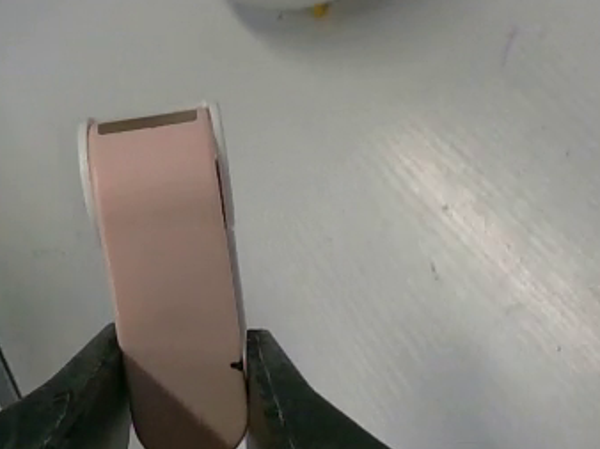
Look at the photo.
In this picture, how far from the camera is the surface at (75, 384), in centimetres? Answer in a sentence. In camera coordinates, the surface at (75, 384) has a depth of 10.3 cm.
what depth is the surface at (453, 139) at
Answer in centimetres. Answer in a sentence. Looking through the camera, the surface at (453, 139) is about 34.0 cm away.
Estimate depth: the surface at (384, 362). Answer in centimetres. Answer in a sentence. The camera sees the surface at (384, 362) at a depth of 32.7 cm.
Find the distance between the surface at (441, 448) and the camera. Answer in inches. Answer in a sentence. The z-distance from the camera to the surface at (441, 448) is 12.2 in.
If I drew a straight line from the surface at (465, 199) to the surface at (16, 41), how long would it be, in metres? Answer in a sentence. The segment joining the surface at (465, 199) and the surface at (16, 41) has a length of 0.339 m.
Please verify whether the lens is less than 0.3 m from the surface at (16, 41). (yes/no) no
